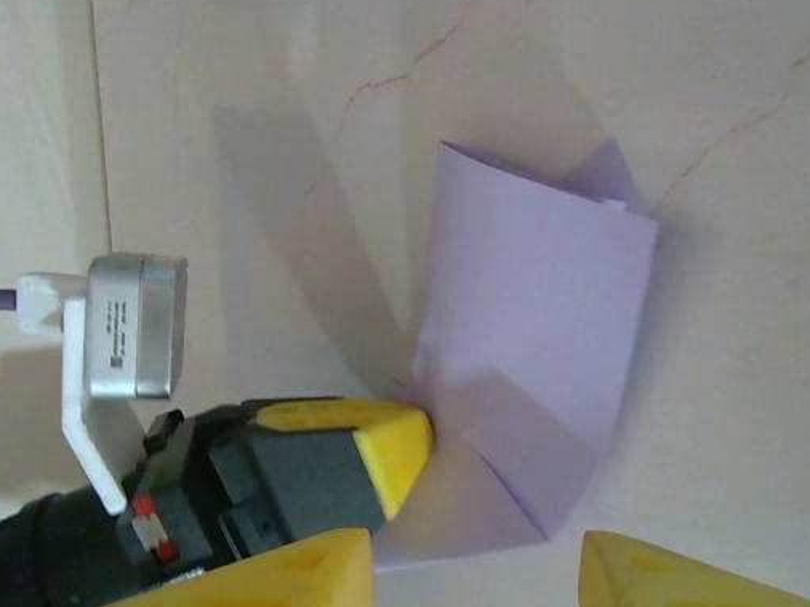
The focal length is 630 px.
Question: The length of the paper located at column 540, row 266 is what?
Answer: I'd say 13.0 centimetres.

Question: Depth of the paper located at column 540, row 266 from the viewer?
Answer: Looks like 19.8 centimetres.

